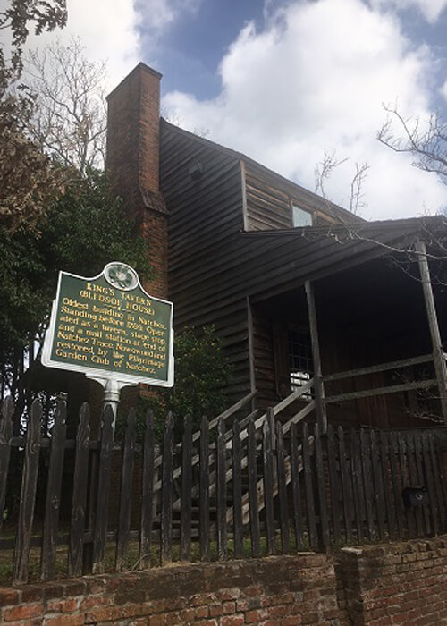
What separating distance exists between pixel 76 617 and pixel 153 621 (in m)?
0.64

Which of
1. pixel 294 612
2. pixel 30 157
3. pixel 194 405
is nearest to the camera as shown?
pixel 294 612

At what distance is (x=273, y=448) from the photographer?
559 centimetres

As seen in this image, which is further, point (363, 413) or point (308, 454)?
point (363, 413)

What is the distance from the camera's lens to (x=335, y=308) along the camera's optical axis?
12516 mm

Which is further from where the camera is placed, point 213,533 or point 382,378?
point 382,378

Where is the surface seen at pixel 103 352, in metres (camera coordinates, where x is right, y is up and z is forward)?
(-1.34, -0.44, 5.75)

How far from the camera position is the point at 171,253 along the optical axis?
48.0 feet

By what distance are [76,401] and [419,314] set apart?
9.74 m

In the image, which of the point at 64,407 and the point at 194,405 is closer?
the point at 64,407

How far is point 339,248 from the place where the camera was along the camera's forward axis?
975 centimetres

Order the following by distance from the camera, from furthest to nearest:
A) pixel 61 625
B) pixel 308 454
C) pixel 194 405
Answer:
1. pixel 194 405
2. pixel 308 454
3. pixel 61 625

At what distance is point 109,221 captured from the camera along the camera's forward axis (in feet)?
42.6

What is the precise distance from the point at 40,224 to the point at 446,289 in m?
9.38

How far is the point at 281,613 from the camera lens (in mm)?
4688

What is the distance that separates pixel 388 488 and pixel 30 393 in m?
12.8

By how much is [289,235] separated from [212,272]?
2820 mm

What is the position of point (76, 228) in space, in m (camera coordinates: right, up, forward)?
(-3.55, 2.04, 12.49)

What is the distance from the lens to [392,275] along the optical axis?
411 inches

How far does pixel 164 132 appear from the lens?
16188 millimetres

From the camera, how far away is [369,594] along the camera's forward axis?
5.28 meters

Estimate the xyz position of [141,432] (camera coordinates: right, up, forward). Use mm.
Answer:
(-1634, -2384, 10352)

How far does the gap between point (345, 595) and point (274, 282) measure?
670 cm
